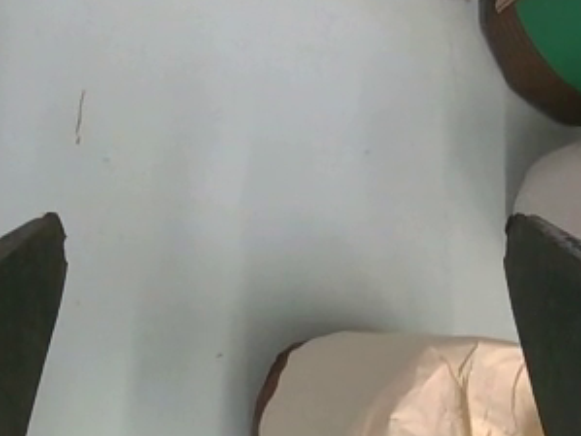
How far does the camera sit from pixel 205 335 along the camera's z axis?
1.134 ft

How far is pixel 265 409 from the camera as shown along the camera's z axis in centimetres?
33.6

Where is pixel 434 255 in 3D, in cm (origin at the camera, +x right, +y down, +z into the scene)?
(7.4, 1.9, 39.5)

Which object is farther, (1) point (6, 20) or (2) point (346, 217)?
(2) point (346, 217)

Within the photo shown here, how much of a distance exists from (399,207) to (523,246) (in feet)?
0.83

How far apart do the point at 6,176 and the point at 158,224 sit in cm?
6.9

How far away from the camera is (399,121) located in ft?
1.31

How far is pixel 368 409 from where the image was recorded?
9.97 inches

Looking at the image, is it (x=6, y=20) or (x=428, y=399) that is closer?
(x=428, y=399)

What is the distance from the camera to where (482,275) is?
404 mm

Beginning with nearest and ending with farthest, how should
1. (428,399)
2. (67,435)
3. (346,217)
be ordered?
1. (428,399)
2. (67,435)
3. (346,217)

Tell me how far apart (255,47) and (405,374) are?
191 mm

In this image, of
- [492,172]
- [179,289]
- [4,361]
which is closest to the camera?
[4,361]

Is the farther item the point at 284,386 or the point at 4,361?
the point at 284,386

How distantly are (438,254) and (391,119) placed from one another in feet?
0.24

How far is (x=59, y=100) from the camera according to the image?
0.34 m

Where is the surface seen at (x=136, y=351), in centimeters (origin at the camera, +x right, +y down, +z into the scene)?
(-6.6, 5.6, 33.4)

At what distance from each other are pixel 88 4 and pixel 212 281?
14.2 centimetres

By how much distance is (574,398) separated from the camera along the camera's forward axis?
0.382 feet

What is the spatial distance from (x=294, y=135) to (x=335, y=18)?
0.234 ft

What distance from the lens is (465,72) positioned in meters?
0.42

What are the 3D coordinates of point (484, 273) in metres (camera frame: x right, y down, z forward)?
(0.102, 0.028, 0.404)

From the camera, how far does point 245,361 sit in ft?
1.15
